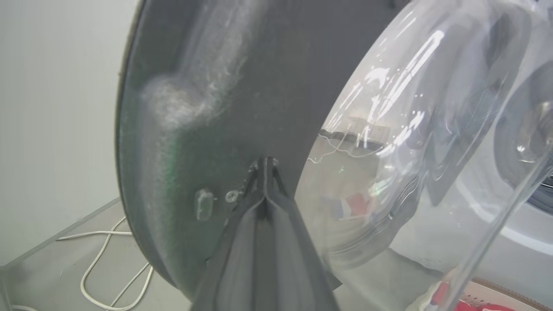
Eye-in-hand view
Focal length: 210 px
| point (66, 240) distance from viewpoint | 72 centimeters |
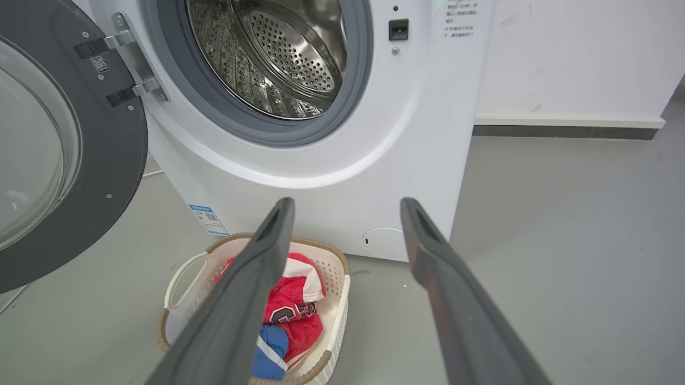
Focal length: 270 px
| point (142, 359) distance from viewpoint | 53 centimeters |
